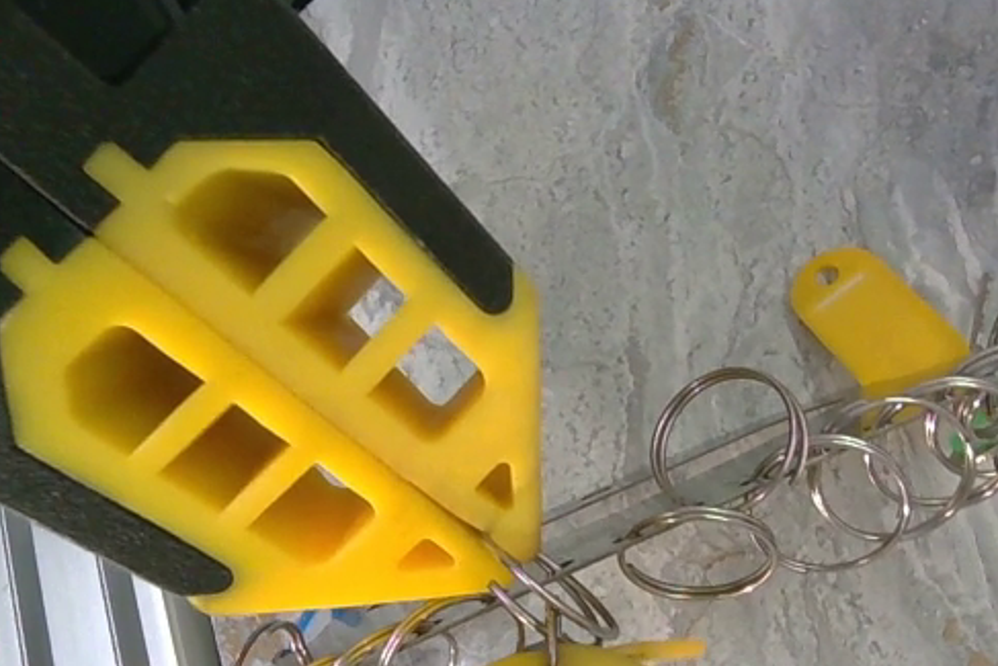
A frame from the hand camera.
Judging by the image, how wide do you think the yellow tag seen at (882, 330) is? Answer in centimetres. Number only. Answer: 2.3
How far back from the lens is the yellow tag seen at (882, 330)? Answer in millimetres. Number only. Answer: 180
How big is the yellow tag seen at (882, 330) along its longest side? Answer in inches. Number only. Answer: 1.5
